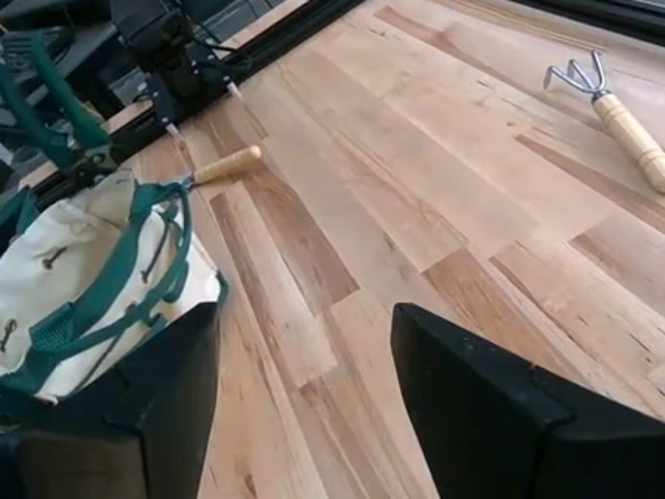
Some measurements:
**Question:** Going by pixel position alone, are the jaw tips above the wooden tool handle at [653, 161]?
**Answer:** No.

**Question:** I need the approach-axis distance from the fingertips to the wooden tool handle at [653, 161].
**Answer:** 235 millimeters.

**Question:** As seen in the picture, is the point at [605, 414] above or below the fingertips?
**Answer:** Below.

